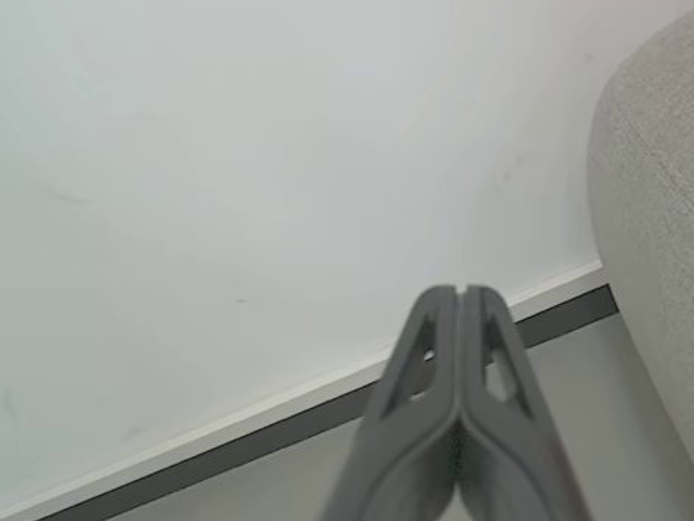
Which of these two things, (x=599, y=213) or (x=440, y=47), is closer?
(x=599, y=213)

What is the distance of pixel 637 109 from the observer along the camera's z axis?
15.60 inches

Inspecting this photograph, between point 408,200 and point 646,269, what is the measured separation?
1.079ft

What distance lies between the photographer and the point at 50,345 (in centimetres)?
76.7

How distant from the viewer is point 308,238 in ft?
2.27

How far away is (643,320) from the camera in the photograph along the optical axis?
1.237 ft

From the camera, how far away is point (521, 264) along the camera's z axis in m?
0.70

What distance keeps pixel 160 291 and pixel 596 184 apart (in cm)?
44.4

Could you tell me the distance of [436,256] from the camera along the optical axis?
0.70 m

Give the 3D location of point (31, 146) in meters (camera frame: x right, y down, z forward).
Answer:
(-0.263, -0.097, 0.647)

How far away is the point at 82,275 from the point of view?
719 millimetres

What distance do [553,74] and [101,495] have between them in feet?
2.29

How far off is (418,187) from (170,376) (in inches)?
13.33

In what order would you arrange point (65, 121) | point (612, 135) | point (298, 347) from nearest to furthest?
point (612, 135), point (65, 121), point (298, 347)

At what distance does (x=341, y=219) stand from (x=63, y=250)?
255 millimetres

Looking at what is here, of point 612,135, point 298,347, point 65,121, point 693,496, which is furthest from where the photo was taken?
point 298,347

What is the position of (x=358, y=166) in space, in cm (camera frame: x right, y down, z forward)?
(0.9, -8.5, 64.7)

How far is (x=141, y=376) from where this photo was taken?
78.9 centimetres

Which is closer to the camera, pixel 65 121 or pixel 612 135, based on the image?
pixel 612 135

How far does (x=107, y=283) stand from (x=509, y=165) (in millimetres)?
397

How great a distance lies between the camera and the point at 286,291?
726 mm

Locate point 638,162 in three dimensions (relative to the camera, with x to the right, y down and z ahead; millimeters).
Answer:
(159, -55, 377)

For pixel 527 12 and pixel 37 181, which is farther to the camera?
pixel 37 181
